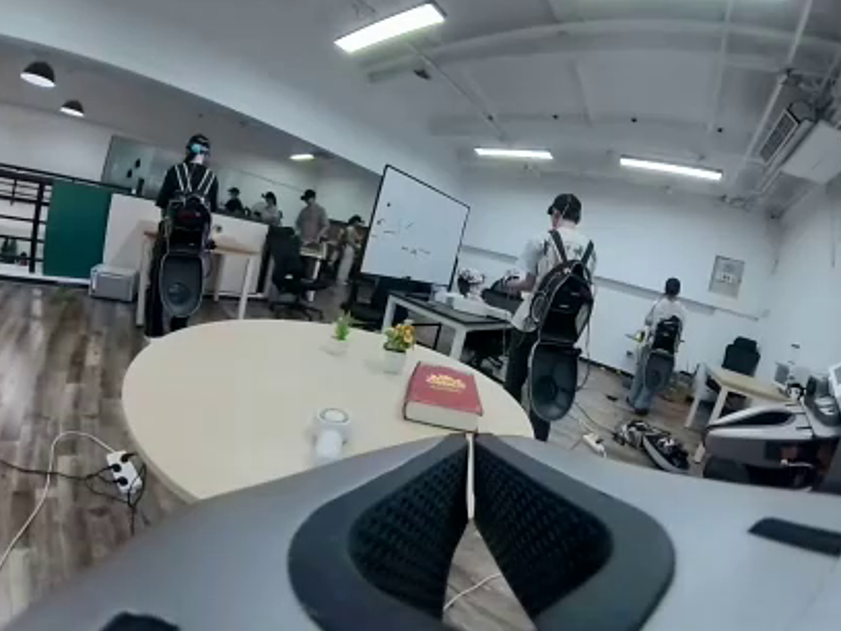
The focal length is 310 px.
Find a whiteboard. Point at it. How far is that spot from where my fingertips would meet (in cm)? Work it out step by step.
Where the fingertips would meet: at (488, 423), depth ≈ 11.0 cm
Whiteboard: at (417, 227), depth ≈ 281.3 cm
Ahead = object depth − fingertip depth = 281.3 − 11.0 = 270.3 cm
Right of the fingertips ≈ -46.2 cm
Down from the fingertips ≈ -53.2 cm
Straight-line distance = √(ahead² + right² + down²) = √(270.3² + (-46.2)² + (-53.2)²) = 279.3 cm
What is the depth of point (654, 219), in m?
4.382
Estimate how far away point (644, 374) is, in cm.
322.1
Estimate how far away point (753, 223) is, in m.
3.668
